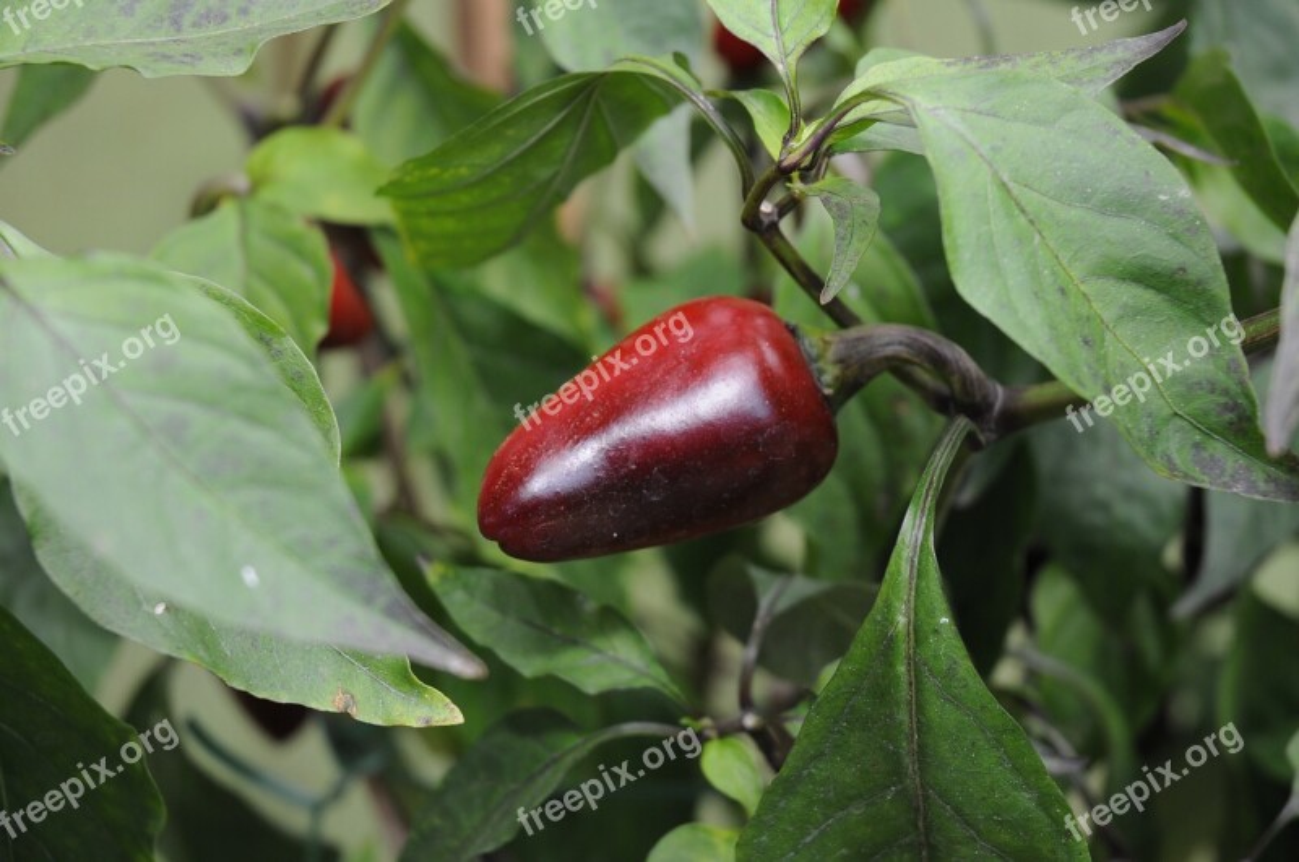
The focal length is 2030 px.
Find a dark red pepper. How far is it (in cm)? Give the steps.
Position in the image: (663, 440)
Edges: (478, 518), (812, 375)
Span in pixels = √((812 − 478)² + (518 − 375)²) = 363 px
Real span ≈ 3.9 cm
Distance from the camera = focal length × real span / span in pixels = 2030 × 3.9 / 363 = 21.8 cm
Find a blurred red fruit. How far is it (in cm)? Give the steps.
Position in the image: (346, 310)
Edges: (336, 252), (349, 344)
Span in pixels = √((349 − 336)² + (344 − 252)²) = 93 px
Real span ≈ 1.6 cm
Distance from the camera = focal length × real span / span in pixels = 2030 × 1.6 / 93 = 34.9 cm
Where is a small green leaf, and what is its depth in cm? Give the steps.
Position in the image: (518, 164)
Edges: (405, 236), (658, 80)
Span in pixels = √((658 − 405)² + (236 − 80)²) = 297 px
Real span ≈ 3.7 cm
Distance from the camera = focal length × real span / span in pixels = 2030 × 3.7 / 297 = 25.3 cm
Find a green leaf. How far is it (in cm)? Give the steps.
Position in the image: (241, 646)
Edges: (46, 568), (458, 721)
Span in pixels = √((458 − 46)² + (721 − 568)²) = 439 px
Real span ≈ 4.6 cm
Distance from the camera = focal length × real span / span in pixels = 2030 × 4.6 / 439 = 21.3 cm
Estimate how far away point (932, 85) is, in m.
0.213
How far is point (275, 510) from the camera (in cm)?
17.7
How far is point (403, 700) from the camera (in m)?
0.212
